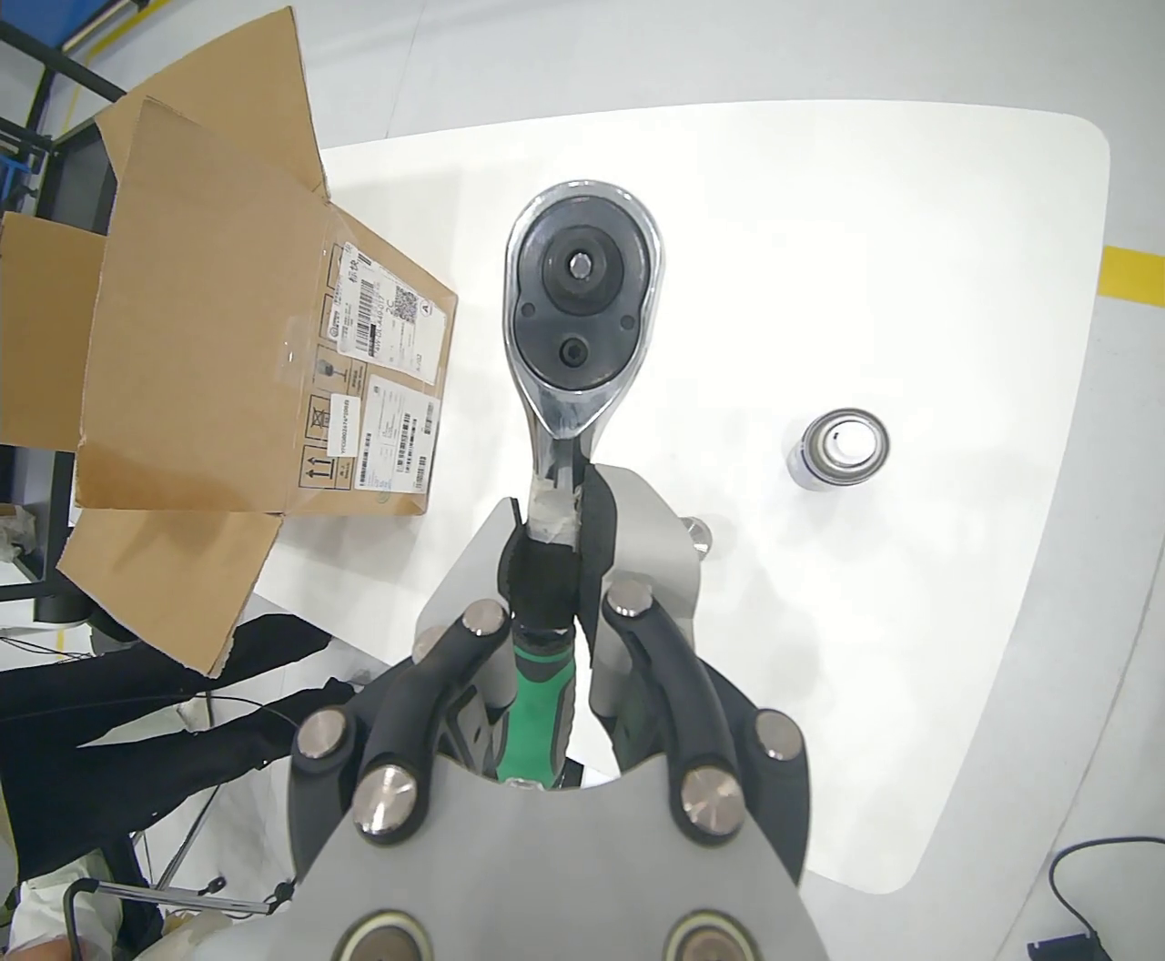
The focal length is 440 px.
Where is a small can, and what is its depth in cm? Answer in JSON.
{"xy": [843, 449], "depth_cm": 23.6}
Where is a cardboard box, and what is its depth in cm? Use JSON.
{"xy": [268, 355], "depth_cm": 29.7}
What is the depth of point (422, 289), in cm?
41.4
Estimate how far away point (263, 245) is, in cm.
27.9
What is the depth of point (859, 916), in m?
0.83
